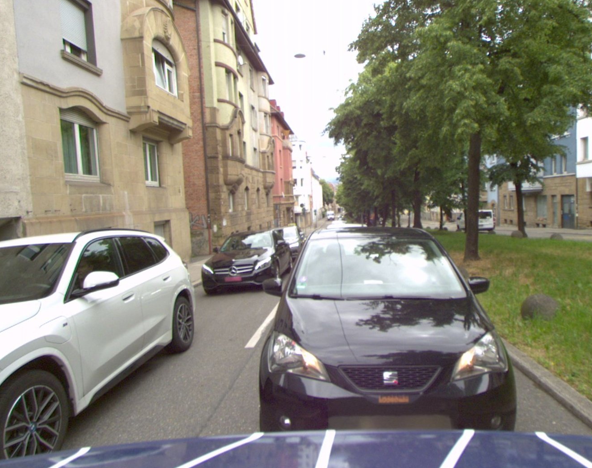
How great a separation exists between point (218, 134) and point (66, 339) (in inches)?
811

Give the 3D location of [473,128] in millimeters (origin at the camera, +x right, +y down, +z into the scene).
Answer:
(3757, -2222, 8312)

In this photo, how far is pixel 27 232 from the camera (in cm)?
908

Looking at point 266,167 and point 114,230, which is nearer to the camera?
point 114,230

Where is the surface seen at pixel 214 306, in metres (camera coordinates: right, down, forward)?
(-1.73, 1.56, 9.15)

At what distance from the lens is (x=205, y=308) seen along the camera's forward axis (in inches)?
360

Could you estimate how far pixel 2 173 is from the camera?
8630 millimetres

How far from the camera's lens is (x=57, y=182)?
33.4ft

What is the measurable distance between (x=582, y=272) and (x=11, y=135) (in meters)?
12.3

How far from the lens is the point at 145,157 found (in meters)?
15.3

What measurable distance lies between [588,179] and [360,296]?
105ft

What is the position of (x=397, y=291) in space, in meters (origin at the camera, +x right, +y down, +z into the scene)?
(0.94, 0.53, 3.70)

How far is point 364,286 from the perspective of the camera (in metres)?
4.92

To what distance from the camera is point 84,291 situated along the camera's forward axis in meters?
4.26

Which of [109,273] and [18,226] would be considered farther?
[18,226]

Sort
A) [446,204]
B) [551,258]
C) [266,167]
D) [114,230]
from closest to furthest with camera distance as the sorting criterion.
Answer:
[551,258] < [114,230] < [446,204] < [266,167]

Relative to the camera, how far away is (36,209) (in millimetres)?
9501

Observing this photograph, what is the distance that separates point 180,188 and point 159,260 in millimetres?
12494

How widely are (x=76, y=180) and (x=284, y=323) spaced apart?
10.2m

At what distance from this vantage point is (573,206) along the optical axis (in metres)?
30.9

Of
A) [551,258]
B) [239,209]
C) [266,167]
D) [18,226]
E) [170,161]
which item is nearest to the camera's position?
[18,226]

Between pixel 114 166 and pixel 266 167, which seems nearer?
pixel 114 166

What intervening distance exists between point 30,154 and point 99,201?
260 cm
